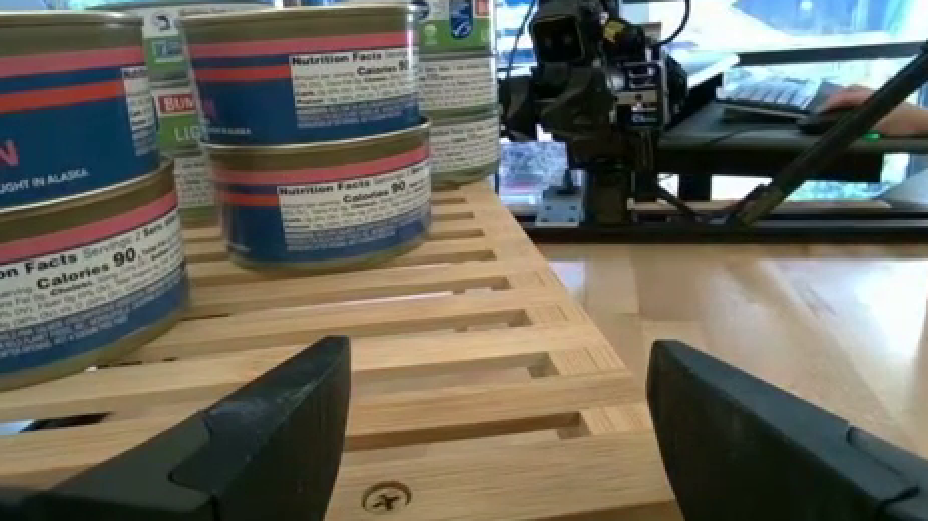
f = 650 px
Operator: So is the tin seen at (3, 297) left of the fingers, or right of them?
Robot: left
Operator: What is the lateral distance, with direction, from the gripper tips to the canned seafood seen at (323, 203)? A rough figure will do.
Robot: 5 cm left
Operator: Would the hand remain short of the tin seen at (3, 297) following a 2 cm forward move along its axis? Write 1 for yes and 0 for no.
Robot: 1
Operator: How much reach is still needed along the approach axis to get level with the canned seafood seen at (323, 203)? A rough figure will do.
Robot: 11 cm
